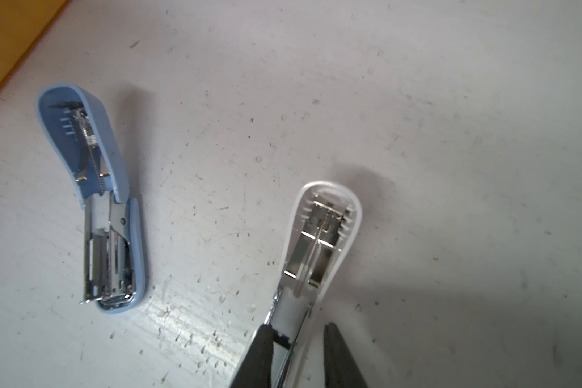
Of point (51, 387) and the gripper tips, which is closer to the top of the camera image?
The gripper tips.
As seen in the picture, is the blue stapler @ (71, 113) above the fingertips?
Yes.
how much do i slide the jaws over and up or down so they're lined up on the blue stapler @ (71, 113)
11.8 centimeters left and 6.6 centimeters up.
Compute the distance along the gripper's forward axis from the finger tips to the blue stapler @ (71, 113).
7.3 centimeters.
